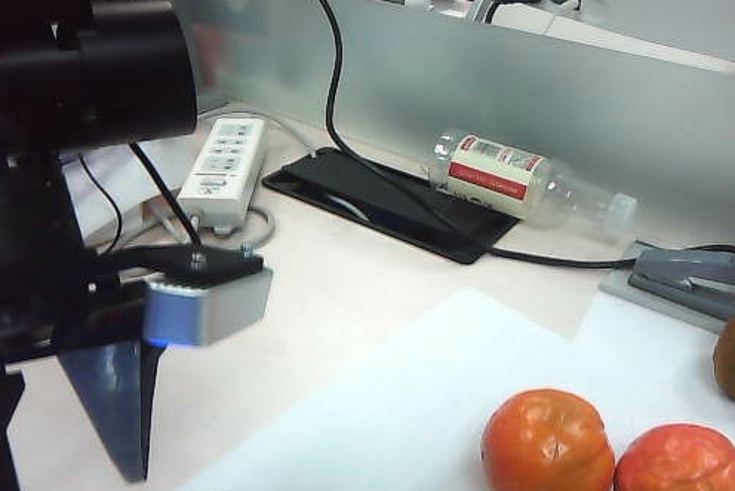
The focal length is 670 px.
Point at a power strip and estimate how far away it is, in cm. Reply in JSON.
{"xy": [225, 150], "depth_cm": 69.5}
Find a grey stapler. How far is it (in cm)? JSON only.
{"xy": [707, 276], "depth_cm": 55.0}
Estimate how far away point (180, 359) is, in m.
0.509
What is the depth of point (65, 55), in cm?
26.1
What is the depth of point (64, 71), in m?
0.262
